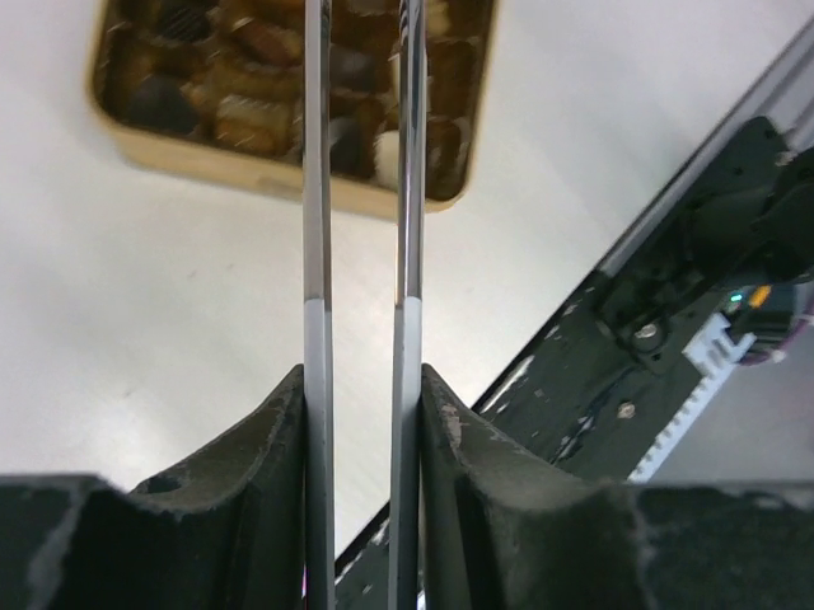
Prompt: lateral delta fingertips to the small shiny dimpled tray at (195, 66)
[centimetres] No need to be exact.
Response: 8 cm left

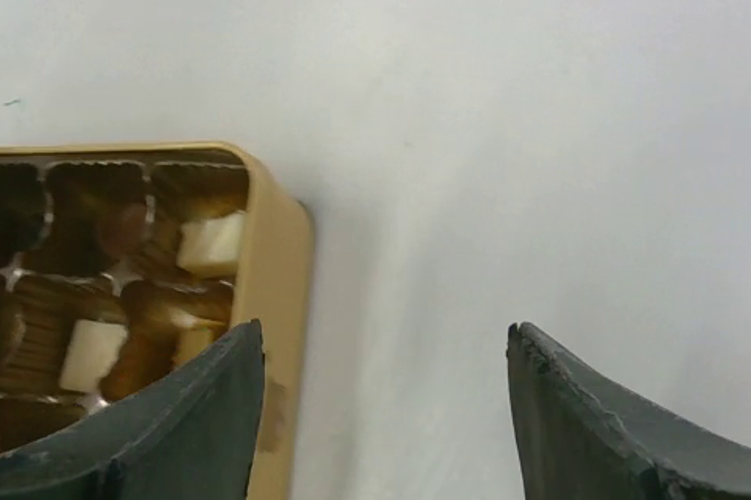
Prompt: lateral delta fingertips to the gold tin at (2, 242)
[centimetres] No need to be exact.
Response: 15 cm left

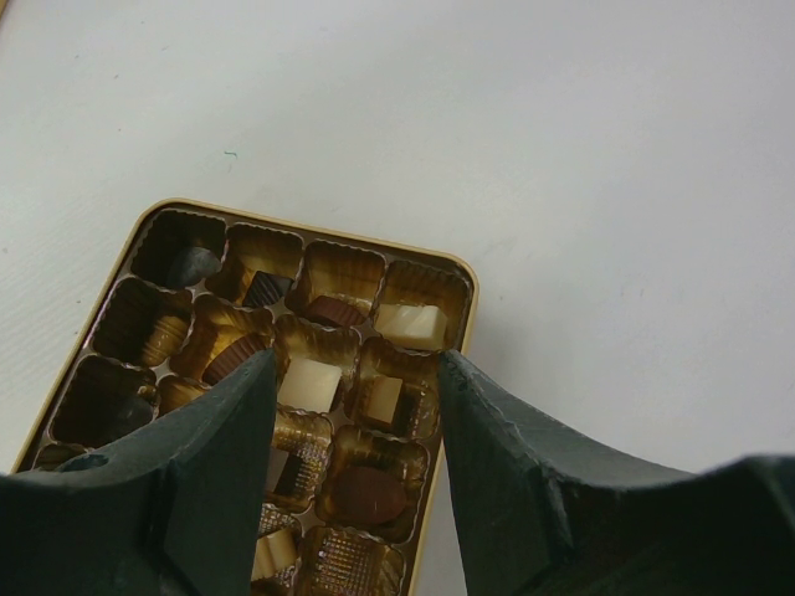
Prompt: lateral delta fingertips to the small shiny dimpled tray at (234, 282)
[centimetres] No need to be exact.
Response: 7 cm left

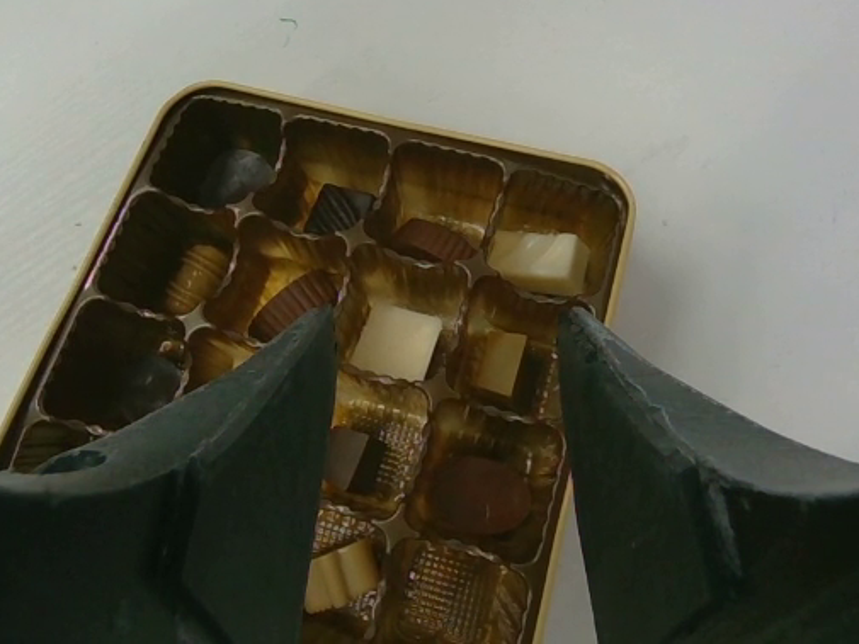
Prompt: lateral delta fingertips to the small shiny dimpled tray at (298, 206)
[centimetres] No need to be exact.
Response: 6 cm left

